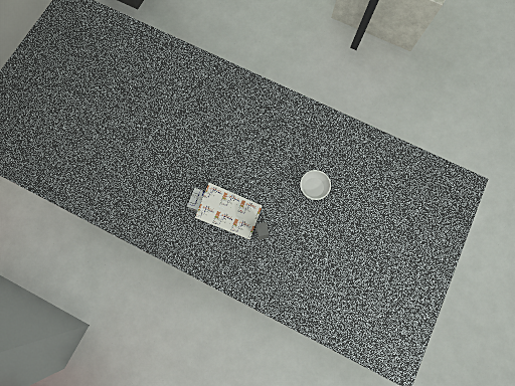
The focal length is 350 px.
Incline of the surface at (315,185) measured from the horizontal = 0 degrees
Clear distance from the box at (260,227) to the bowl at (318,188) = 16.7 cm
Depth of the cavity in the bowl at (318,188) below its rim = 3.3 cm
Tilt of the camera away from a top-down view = 13 degrees
